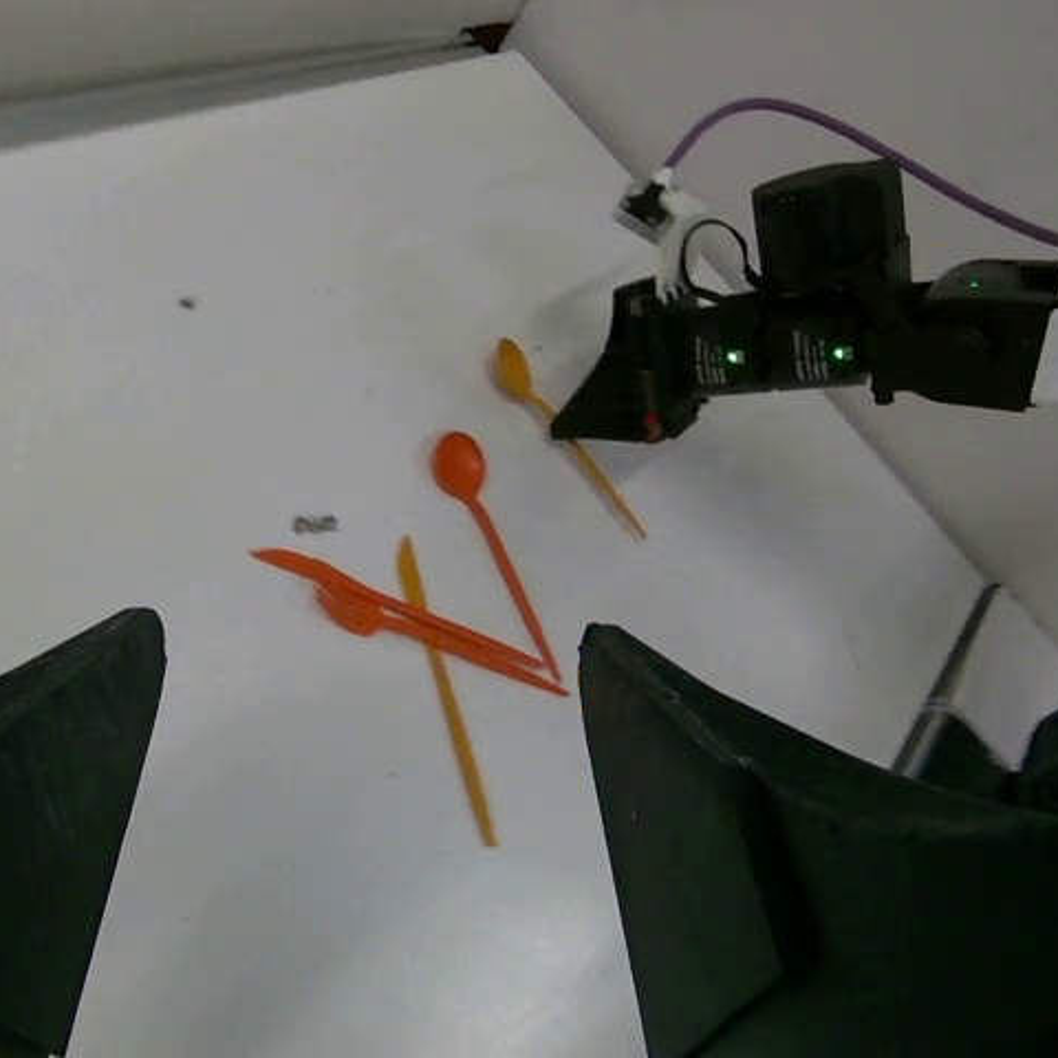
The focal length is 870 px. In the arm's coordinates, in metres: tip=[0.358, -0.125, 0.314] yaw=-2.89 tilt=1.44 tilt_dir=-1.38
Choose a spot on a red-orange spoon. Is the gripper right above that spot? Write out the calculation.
Red-orange spoon: at (457, 468)
Going straight down, the gripper lands at: (114, 893)
Gap right in the picture: about 0.170 m
Gap up in the picture: about 0.272 m
Picture right, in the arm's axes = (cos(yaw), sin(yaw)) = (cos(-2.89), sin(-2.89)) = (-0.969, -0.249)
Picture up, in the arm's axes = (-sin(yaw), cos(yaw)) = (0.249, -0.969)
Move = gap right * picture right + gap up * picture up = 0.170 * (-0.969, -0.249) + 0.272 * (0.249, -0.969) = (-0.097, -0.306) m
Goal = tip + move = (0.358, -0.125) + (-0.097, -0.306) = (0.261, -0.431) m
Length of the move = sqrt((-0.097)^2 + (-0.306)^2) = 0.321 m
Lined up (within 0.02 m)? 0.321 >= 0.02, so no
